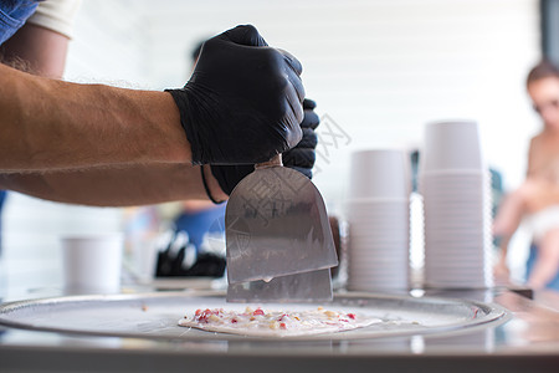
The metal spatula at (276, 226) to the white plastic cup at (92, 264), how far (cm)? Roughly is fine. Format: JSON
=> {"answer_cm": 47}
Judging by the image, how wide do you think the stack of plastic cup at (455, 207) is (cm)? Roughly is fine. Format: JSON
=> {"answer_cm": 9}
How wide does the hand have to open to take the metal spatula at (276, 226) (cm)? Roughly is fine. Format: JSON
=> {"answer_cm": 10}
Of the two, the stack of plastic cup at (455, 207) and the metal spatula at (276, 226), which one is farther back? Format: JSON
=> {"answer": "stack of plastic cup"}
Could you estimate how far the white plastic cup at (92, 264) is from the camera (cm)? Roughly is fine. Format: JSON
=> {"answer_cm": 128}
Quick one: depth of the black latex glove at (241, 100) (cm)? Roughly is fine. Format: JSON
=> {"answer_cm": 86}
